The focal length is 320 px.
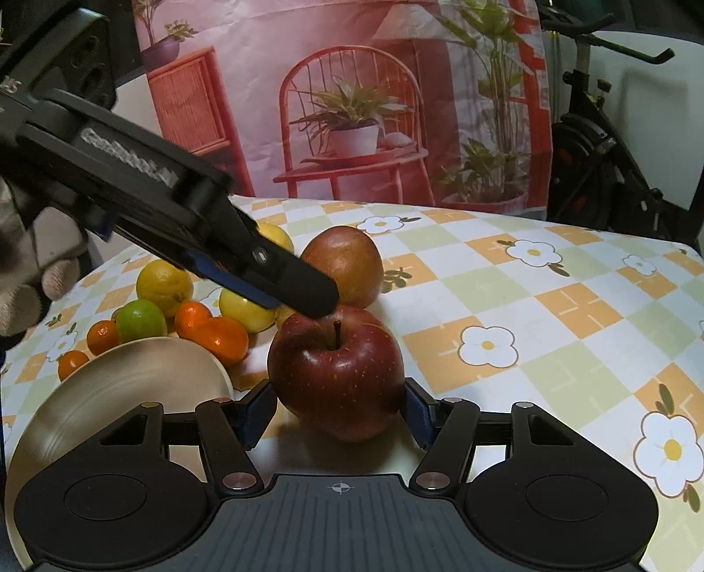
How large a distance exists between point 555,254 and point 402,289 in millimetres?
163

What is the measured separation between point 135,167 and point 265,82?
34.36 inches

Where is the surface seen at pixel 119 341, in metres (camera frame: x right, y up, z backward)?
(-0.205, -0.032, -0.261)

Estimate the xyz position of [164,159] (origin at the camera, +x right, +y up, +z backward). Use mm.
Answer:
(-48, 42, -76)

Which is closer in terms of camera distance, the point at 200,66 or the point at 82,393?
the point at 82,393

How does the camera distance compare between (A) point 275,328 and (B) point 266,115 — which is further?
(B) point 266,115

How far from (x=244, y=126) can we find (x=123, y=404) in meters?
0.824

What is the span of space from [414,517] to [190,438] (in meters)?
0.069

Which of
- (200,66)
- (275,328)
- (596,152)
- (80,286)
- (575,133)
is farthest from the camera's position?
(575,133)

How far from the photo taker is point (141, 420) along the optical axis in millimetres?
76

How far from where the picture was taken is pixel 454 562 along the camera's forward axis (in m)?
0.035

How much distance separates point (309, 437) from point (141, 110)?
4.365 ft

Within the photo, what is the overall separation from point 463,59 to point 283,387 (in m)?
1.070

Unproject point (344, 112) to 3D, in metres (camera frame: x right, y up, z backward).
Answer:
(0.023, 0.545, -0.805)

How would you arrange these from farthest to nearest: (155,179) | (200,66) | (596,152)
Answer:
(596,152), (200,66), (155,179)

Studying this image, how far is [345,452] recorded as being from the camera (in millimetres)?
154

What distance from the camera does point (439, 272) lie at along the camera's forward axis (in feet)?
0.900

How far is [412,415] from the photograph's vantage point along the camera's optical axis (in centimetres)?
11.4

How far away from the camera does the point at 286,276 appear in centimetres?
10.9

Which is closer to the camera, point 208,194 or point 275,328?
point 208,194

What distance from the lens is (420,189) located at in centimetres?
96.5

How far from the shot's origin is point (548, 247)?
0.277 meters

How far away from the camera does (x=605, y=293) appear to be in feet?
0.665
